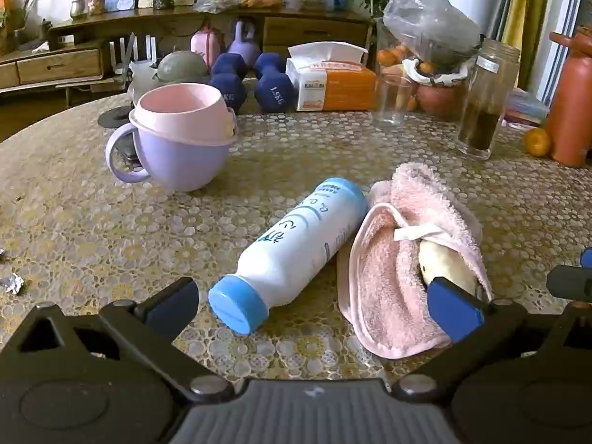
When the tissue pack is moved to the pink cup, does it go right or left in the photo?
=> Left
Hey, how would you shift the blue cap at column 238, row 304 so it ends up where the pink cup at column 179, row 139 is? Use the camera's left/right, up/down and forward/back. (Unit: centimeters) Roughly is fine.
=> 7 centimetres left / 12 centimetres up / 9 centimetres forward
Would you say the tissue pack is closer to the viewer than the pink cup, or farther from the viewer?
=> Farther
